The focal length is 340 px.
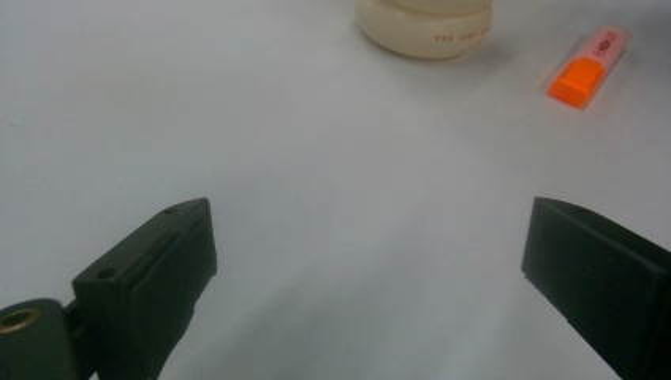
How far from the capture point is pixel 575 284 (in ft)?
0.248

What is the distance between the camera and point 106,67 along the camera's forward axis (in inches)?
8.56

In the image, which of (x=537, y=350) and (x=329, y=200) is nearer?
(x=537, y=350)

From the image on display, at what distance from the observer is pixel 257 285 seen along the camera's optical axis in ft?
0.448

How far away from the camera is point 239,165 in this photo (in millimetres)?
174

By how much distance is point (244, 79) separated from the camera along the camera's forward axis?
21.9 cm

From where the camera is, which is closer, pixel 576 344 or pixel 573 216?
pixel 573 216

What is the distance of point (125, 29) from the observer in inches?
9.69

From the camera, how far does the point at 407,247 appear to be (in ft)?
0.499

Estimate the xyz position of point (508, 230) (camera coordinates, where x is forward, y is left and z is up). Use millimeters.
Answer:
(161, -82, -19)

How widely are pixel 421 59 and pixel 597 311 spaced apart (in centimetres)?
21.6

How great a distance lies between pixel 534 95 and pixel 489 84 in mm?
30

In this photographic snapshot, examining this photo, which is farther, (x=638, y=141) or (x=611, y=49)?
(x=611, y=49)

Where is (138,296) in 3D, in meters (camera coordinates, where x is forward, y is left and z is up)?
(0.057, 0.033, -0.018)

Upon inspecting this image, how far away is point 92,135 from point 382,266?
164 millimetres

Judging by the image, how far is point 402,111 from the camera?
0.211m

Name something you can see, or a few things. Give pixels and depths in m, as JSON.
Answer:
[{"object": "table", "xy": [317, 159], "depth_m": 0.181}]
